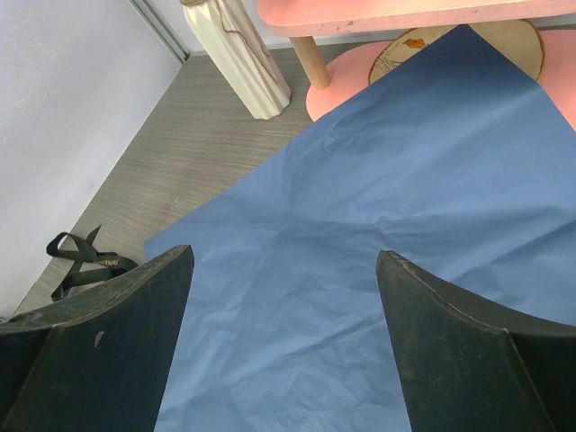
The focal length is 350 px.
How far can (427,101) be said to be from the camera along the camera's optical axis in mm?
408

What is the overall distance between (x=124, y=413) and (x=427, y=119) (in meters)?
0.41

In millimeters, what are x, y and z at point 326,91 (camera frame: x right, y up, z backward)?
(56, 190, -539)

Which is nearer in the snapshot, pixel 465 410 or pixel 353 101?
pixel 465 410

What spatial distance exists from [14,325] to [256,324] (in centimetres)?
38.5

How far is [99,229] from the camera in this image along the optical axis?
670mm

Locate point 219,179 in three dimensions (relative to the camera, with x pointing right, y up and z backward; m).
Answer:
(-0.118, 0.061, -0.592)

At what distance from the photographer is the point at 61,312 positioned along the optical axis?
77mm

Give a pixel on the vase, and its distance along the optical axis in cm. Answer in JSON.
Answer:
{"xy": [241, 58], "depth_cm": 51.1}

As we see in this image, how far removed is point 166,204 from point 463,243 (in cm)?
47.4

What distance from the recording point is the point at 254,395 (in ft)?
1.28

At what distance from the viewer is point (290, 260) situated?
0.46m

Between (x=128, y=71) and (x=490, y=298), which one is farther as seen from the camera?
(x=128, y=71)

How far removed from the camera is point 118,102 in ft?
2.61

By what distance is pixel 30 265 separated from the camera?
28.24 inches

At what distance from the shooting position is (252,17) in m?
0.71

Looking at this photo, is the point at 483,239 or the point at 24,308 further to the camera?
the point at 24,308

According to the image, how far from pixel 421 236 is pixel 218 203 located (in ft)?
1.00
